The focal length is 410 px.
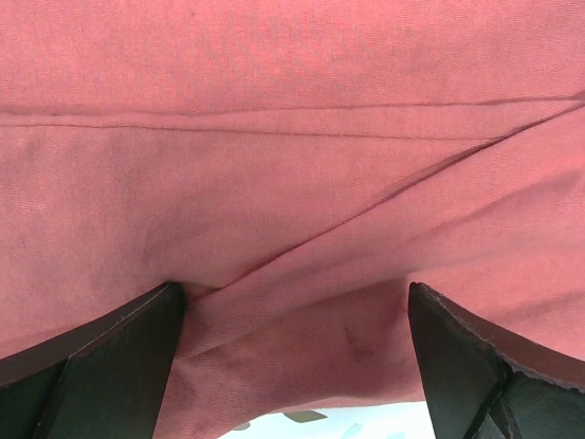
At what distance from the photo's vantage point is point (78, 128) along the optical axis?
13.6 centimetres

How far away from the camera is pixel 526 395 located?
6.5 centimetres

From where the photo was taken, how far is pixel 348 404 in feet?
0.542

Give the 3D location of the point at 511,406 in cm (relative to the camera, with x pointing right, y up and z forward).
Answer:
(3.9, -3.3, 7.0)

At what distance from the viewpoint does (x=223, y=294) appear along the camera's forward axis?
0.487 ft

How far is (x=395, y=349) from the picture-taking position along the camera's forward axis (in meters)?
0.159

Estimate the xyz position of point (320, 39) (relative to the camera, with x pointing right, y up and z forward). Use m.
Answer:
(0.009, 0.059, 0.136)

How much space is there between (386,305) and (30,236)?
12.9 centimetres

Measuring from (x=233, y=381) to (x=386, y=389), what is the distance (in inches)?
2.35

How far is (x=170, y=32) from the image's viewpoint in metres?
0.131

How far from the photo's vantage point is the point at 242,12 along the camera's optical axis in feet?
0.432

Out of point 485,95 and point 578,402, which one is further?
point 485,95

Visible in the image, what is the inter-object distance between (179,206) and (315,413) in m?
0.103

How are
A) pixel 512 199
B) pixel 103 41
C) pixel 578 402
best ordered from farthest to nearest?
1. pixel 512 199
2. pixel 103 41
3. pixel 578 402

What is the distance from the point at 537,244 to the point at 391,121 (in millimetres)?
81

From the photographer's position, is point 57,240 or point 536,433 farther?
point 57,240

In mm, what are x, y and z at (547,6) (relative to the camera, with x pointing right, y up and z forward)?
(90, 75, 139)

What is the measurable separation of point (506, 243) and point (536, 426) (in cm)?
11.1

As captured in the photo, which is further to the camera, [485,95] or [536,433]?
[485,95]

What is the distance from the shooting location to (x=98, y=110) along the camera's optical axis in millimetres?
135

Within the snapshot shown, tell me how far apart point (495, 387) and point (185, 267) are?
0.356 feet

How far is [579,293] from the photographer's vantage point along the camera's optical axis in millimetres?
166

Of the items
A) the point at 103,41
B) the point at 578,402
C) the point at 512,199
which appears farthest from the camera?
the point at 512,199
